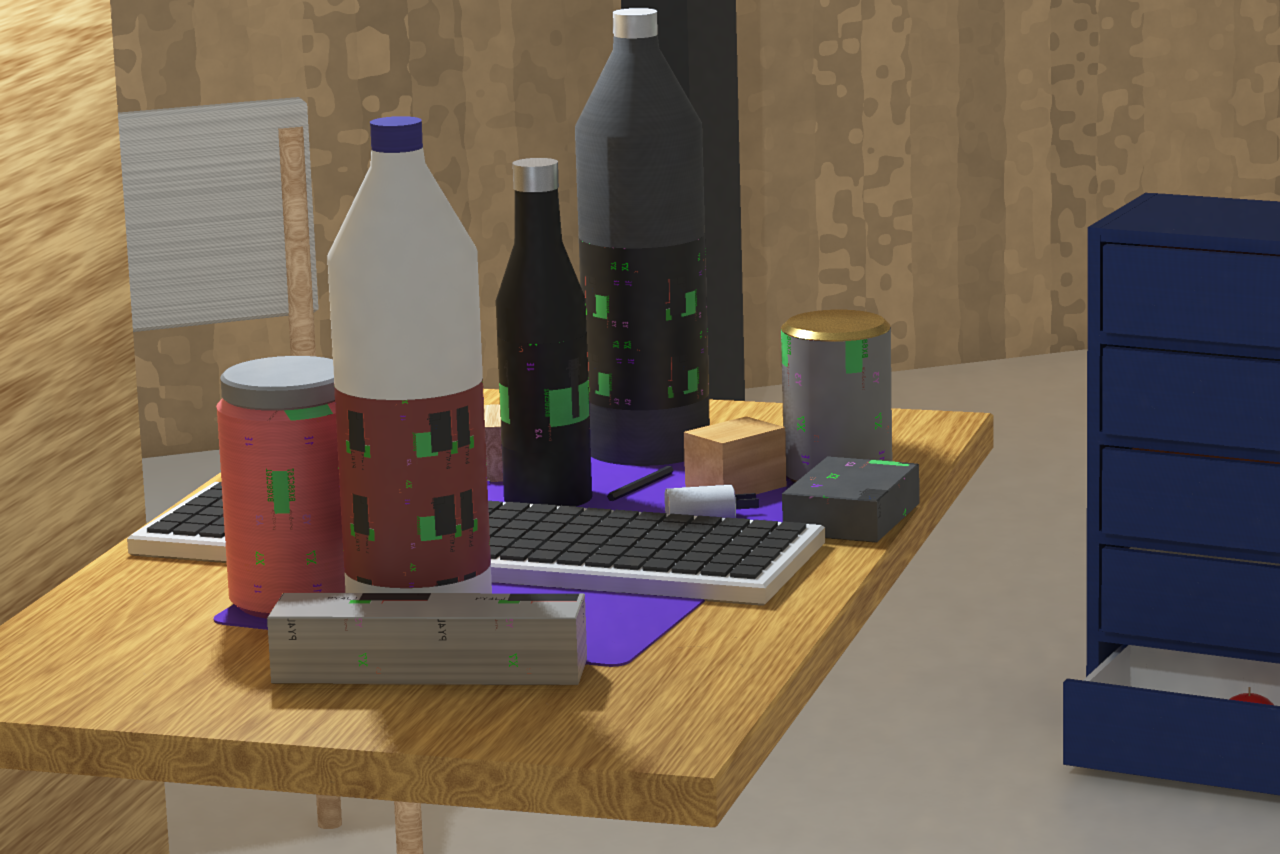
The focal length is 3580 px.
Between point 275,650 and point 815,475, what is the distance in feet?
1.459

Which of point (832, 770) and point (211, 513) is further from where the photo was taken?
point (832, 770)

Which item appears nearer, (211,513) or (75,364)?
(211,513)

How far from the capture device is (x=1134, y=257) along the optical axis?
163.85 inches

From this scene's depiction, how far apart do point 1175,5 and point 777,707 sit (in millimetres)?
4222

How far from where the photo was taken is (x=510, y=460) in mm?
2398

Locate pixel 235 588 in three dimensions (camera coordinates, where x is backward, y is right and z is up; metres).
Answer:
(-2.196, -0.248, -0.099)

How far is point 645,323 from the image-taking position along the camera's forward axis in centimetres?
246.5

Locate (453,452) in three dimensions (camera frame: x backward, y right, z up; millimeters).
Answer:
(-2098, -109, -15)

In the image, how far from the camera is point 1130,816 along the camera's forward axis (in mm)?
4102

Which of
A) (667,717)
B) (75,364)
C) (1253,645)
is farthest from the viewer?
(1253,645)

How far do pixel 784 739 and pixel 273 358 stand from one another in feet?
7.352

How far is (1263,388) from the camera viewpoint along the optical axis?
4131mm

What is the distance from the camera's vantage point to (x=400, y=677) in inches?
81.32

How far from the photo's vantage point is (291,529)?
2166mm

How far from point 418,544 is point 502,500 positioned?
320 mm

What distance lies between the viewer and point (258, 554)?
2.175 metres
